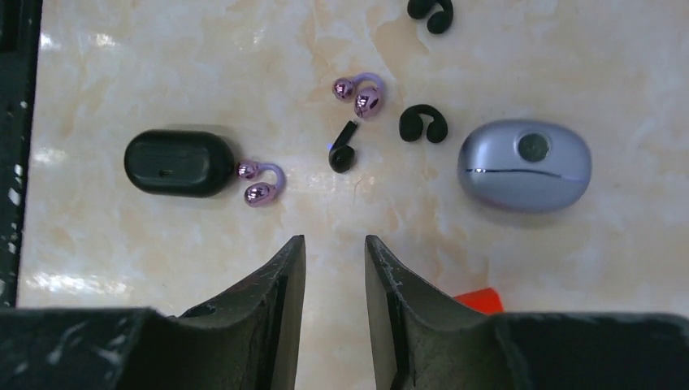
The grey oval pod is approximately 6.2cm in width.
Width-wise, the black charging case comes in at 3.8cm.
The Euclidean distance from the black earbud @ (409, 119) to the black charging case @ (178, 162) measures 13.4cm.
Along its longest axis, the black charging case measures 6.5cm.
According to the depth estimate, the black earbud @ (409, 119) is 19.5cm from the camera.
